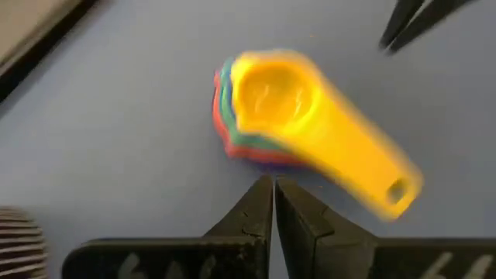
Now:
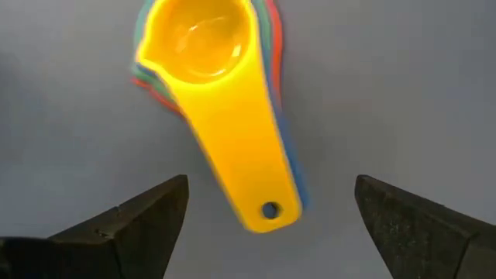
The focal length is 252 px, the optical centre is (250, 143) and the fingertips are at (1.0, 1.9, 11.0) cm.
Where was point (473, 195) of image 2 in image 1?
out of view
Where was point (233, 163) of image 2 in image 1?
[354, 166]
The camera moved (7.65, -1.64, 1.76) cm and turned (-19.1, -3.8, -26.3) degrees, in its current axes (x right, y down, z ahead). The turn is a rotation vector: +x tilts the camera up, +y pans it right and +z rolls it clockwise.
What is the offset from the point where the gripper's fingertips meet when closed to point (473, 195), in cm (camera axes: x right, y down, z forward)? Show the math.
In image 1: out of view, so can't triangulate
Depth ≈ 16.3 cm
Right of the camera ≈ 14.6 cm
Down from the camera ≈ 3.4 cm
From the fingertips = (right, down, depth) - fingertips = (14.6, 3.4, 16.3) - (1.0, 1.9, 11.0) = (13.6, 1.5, 5.3) cm
If I closed now, would that point be between the fingertips? no
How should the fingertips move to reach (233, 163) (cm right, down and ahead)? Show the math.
In image 1: (354, 166)
Lens distortion: small
Without the rotation = (354, 166) rotated by (19.1, 3.8, 26.3) degrees = (371, 133)
Parallax in x = 371 - 233 = 138 px
Pixels from centre = 371 - 250 = 121 px
Depth = (focal length × move right - pixels from centre × move ahead) / parallax = (252 × 7.65 - 121 × 1.76) / 138 = (1927.8 - 212.96) / 138 = 1714.84 / 138 = 12.4 cm
Right of the camera = (x - centre x) × depth / focal length = (233 - 250) × 12.4 / 252 = -0.8 cm
Down from the camera = (y - centre y) × depth / focal length = (163 - 143) × 12.4 / 252 = 1.0 cm
From the fingertips = (right, down, depth) - fingertips = (-0.8, 1.0, 12.4) - (1.0, 1.9, 11.0) = (-1.8, -0.9, 1.4) cm
If I closed now, would that point be between the fingertips? no
